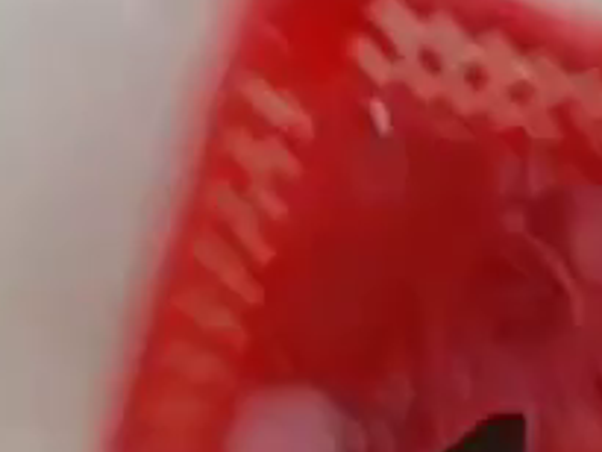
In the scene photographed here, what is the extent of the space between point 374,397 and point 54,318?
0.054 metres

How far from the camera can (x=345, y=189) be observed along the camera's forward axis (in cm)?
16.6

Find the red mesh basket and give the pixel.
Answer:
(486, 145)

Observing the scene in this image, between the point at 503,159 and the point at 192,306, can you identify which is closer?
the point at 192,306

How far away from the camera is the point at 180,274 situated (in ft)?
0.381

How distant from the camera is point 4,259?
0.556ft

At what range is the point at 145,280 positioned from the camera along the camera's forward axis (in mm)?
171

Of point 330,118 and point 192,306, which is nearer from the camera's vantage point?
point 192,306

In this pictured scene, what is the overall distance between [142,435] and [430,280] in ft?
0.215

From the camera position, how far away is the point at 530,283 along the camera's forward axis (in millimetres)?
169

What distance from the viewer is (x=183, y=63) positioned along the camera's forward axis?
16.7cm

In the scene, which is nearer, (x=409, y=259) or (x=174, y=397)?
(x=174, y=397)

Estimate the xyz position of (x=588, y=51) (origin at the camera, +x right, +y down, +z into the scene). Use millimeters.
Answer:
(34, -21, 111)

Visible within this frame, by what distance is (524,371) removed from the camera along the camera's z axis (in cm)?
17.0

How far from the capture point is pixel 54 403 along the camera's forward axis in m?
0.172

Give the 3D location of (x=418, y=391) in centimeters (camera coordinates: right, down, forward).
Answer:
(2.1, 3.0, 17.0)

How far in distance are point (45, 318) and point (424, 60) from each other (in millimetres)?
79
